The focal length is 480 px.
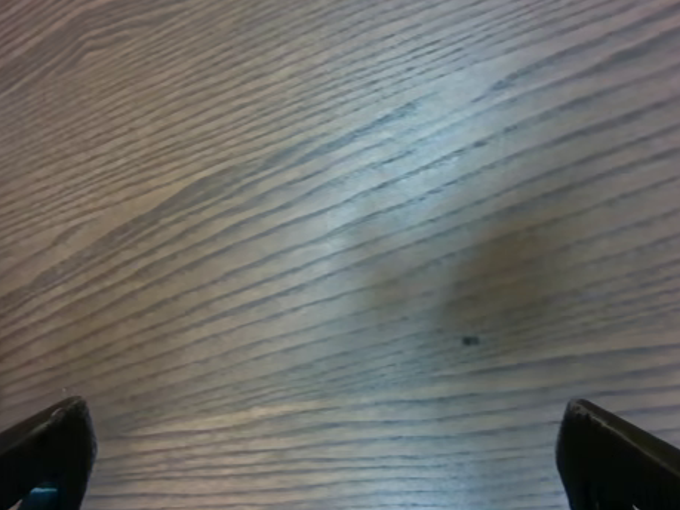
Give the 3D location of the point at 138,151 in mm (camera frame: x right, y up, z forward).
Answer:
(-104, 53, 242)

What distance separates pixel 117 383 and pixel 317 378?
118 mm

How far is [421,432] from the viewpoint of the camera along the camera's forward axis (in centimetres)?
22.6

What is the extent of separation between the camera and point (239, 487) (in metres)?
0.25

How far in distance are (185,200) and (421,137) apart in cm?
11.9

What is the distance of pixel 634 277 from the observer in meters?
0.20

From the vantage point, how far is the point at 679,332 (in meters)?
0.19

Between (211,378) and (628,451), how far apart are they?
0.21 m

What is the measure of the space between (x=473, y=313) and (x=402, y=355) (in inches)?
1.48

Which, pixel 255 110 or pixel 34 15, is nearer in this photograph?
pixel 255 110

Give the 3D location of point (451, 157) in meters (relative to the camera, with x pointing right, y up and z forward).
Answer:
(0.047, 0.042, 0.206)

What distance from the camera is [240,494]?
25.5 cm

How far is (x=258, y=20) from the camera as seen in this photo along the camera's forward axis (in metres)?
0.22

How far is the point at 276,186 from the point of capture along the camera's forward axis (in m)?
0.23

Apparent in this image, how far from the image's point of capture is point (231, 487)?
255mm

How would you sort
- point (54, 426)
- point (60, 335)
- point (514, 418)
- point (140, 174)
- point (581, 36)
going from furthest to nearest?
point (60, 335) → point (140, 174) → point (514, 418) → point (581, 36) → point (54, 426)

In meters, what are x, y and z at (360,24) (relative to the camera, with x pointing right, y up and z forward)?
(0.009, 0.100, 0.208)

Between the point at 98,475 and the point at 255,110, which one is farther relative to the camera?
the point at 98,475

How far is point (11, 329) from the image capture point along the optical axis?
0.28m

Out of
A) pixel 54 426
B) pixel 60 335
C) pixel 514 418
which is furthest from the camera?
pixel 60 335

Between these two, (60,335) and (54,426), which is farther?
(60,335)

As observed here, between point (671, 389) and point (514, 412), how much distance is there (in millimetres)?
61

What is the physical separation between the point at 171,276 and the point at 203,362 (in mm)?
48
